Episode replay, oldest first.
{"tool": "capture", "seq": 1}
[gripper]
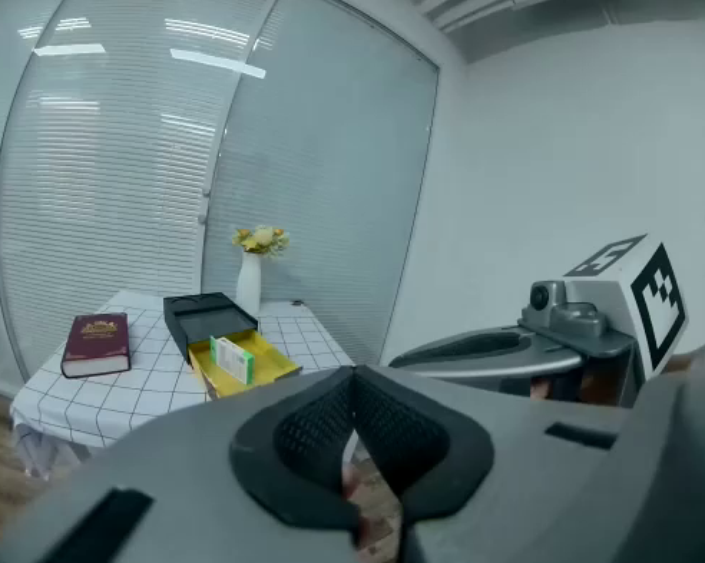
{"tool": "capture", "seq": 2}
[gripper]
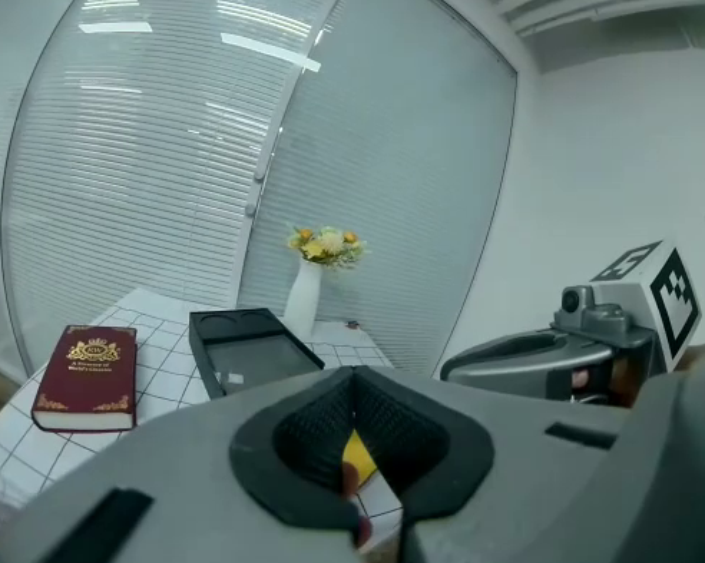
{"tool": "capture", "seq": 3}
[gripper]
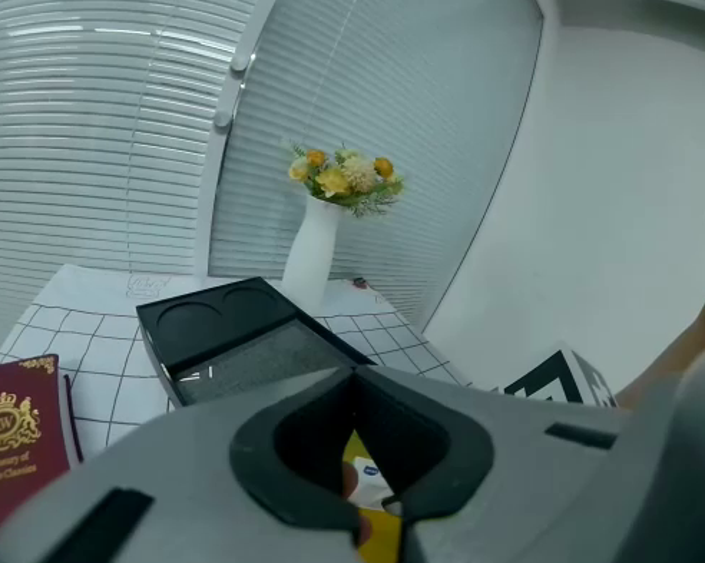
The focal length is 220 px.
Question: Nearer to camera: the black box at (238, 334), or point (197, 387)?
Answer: Point (197, 387).

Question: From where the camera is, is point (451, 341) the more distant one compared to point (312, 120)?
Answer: Yep.

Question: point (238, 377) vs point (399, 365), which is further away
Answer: Point (399, 365).

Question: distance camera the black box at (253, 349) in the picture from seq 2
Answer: 416 millimetres.

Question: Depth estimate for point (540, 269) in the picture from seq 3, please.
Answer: 754 millimetres.

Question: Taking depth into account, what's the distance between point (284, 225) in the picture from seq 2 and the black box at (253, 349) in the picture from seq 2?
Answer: 410 millimetres.

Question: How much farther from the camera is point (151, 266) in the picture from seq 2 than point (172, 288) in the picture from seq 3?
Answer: 177 millimetres.

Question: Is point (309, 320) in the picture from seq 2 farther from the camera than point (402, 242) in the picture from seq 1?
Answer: Nope.

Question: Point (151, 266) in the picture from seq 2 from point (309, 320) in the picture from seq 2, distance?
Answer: 548 millimetres.

